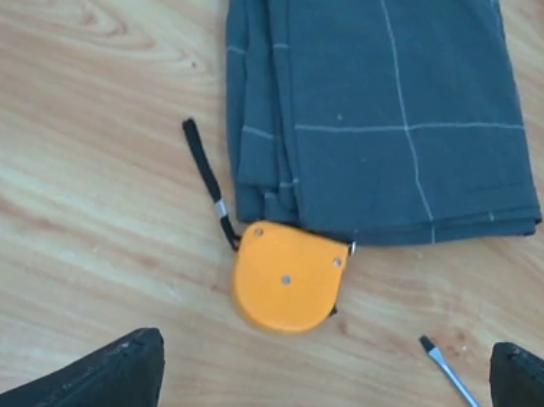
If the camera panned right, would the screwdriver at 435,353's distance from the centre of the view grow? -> no
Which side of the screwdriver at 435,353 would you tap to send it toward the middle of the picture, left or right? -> right
